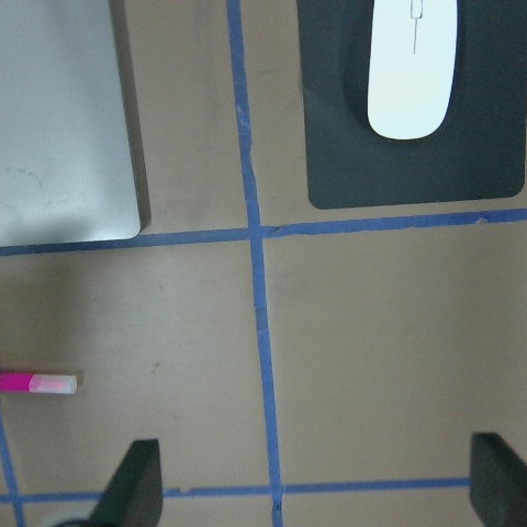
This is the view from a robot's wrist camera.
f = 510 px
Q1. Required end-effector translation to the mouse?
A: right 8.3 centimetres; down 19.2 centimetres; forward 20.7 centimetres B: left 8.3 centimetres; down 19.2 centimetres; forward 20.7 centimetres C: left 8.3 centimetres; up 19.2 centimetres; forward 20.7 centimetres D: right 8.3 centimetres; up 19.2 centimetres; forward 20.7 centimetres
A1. D

